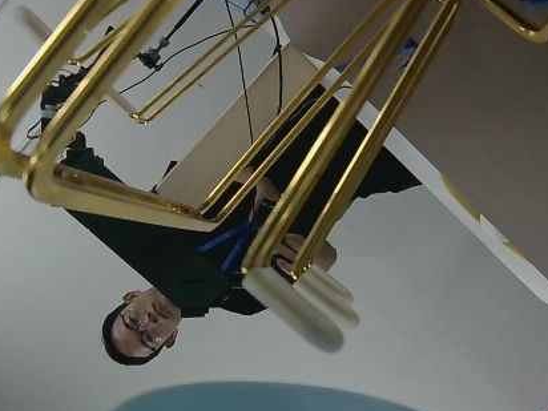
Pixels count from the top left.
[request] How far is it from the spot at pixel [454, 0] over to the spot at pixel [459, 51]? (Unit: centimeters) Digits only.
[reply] 18.0
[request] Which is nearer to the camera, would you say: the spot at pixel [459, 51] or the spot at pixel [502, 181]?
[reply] spot at pixel [459, 51]
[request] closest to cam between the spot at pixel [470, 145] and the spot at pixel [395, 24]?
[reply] spot at pixel [395, 24]
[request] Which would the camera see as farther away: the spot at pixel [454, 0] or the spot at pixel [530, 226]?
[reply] spot at pixel [530, 226]
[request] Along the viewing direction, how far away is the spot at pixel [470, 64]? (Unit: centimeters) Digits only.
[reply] 38.5
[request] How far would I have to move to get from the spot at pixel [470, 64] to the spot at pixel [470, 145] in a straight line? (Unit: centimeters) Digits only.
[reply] 14.0
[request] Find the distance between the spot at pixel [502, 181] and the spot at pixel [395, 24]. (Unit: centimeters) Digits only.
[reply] 42.4
